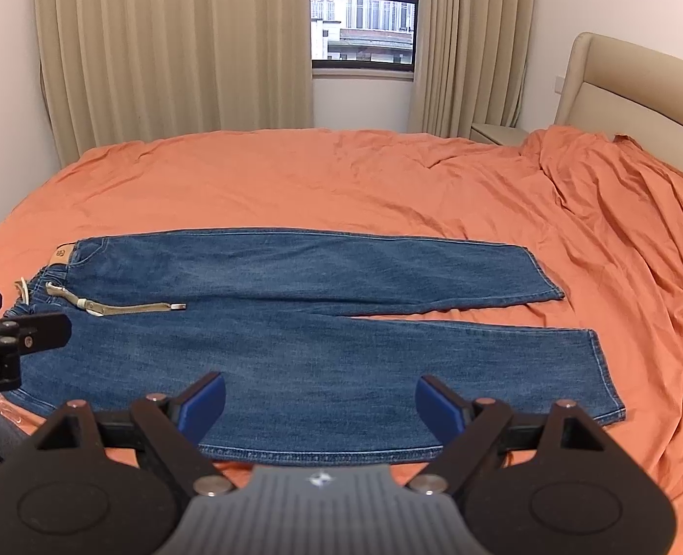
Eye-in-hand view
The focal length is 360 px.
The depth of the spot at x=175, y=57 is 131.6 cm.
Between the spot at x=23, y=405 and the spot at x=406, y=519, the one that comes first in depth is the spot at x=406, y=519.
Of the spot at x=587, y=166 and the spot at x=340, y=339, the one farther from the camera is the spot at x=587, y=166.
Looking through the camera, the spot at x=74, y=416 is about 6.7 cm away.
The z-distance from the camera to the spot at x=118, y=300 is 49.1 cm.
